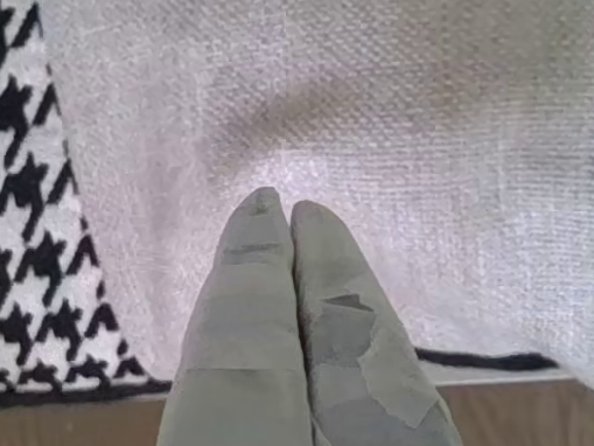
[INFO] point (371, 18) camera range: 0.169 m
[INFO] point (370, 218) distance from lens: 0.175 m
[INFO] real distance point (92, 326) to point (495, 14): 0.136 m
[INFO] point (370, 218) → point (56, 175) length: 0.089 m
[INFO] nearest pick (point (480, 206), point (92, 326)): point (480, 206)
